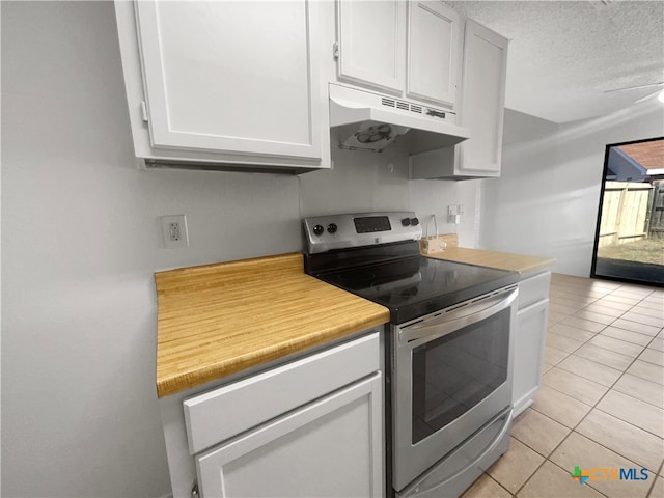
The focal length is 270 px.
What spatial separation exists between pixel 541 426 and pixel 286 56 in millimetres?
2205

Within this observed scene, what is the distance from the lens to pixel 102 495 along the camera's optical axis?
1.05 m

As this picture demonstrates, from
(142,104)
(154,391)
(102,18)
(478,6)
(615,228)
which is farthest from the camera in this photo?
(615,228)

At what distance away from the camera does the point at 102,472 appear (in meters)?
1.05

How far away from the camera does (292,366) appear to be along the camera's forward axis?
0.68 meters

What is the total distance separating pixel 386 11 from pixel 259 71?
65 centimetres

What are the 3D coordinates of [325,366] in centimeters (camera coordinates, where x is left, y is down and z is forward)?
(2, 32, 73)

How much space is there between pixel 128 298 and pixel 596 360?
3103 millimetres

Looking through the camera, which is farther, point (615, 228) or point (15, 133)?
point (615, 228)

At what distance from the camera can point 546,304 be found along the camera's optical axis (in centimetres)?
151

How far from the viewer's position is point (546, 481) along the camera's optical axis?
1.22 metres

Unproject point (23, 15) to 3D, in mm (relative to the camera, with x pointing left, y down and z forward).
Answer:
(944, -715, 829)

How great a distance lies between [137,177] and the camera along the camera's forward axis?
1015mm

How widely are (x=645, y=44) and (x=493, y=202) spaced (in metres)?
2.83

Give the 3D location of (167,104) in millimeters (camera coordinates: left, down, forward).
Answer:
(463, -408, 763)

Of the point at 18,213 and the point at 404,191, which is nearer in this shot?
the point at 18,213

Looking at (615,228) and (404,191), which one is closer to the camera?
(404,191)

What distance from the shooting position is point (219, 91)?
32.7 inches

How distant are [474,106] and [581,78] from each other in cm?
215

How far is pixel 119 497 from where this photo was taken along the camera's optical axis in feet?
3.55

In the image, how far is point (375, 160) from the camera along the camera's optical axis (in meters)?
1.58

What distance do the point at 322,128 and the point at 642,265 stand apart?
549cm

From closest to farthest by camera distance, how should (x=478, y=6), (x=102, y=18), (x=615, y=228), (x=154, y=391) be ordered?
1. (x=102, y=18)
2. (x=154, y=391)
3. (x=478, y=6)
4. (x=615, y=228)
